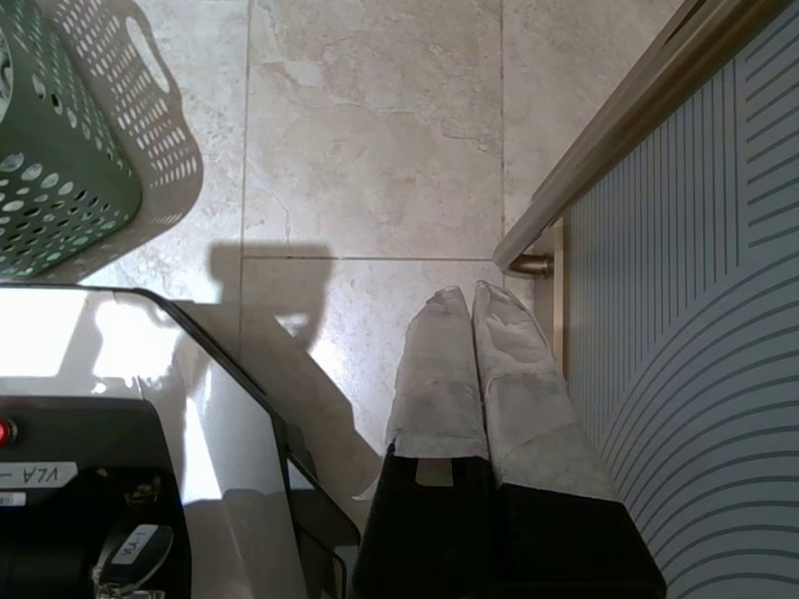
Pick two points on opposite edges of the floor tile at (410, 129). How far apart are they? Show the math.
Actual span ≈ 32.2 cm
Edges: (248, 129), (500, 129)
Span in the image = 500 - 248 = 252 px
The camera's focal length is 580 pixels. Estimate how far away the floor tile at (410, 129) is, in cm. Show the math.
Distance = focal length × actual span / span in the image = 580 × 32.2 / 252 = 74.1 cm
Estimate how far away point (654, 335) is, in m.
0.407
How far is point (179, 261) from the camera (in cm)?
72.1
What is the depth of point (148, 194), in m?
0.726
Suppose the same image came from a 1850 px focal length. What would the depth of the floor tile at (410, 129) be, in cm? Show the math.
Distance = focal length × actual span / span in the image = 1850 × 32.2 / 252 = 236.4 cm
